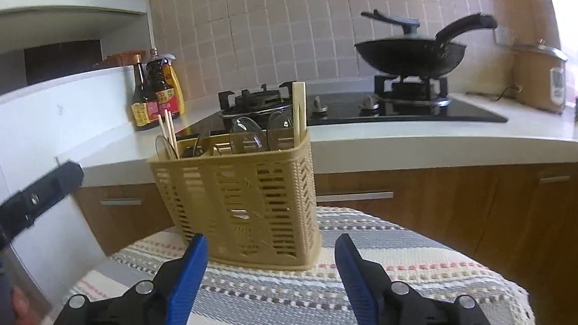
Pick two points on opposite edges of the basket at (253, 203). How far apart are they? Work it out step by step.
Actual span ≈ 16.4 cm
Edge pixels: (227, 134), (242, 266)
Span in the image = √((242 - 227)² + (266 - 134)²) = 133 px
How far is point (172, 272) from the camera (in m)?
0.08
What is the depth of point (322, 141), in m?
0.33
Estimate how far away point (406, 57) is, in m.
0.44
